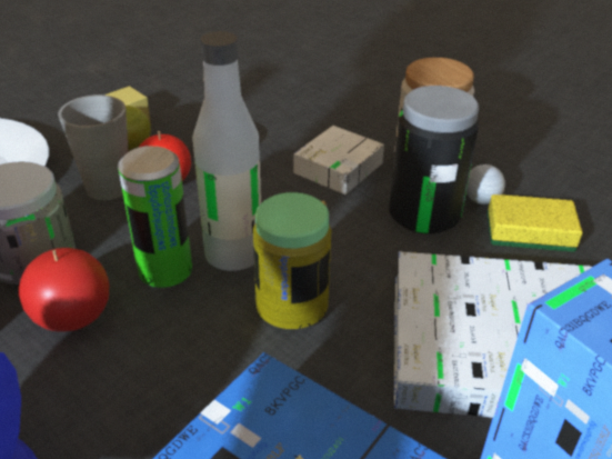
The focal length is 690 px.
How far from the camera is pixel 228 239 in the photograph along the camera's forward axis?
67.2cm

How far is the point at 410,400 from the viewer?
560 mm

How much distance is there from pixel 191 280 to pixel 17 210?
0.567ft

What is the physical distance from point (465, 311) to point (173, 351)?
26.0cm

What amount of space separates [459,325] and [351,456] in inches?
7.14

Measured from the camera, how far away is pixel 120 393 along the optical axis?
0.575m

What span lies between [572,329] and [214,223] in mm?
399

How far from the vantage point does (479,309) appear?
0.611m

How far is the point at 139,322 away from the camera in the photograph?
0.639 metres

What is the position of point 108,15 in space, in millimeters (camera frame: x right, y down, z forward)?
(-345, -374, 1216)

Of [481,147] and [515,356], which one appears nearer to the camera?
[515,356]

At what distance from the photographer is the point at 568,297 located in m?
0.350

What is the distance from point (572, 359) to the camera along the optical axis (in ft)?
1.095

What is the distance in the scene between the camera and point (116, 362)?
1.974ft

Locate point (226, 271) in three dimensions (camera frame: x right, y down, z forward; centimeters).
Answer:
(-8.0, 4.2, 69.6)

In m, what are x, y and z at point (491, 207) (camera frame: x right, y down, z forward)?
(0.201, -0.024, 0.752)

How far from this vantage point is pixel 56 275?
1.933 ft

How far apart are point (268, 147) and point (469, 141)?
11.40 inches

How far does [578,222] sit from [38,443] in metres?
0.553
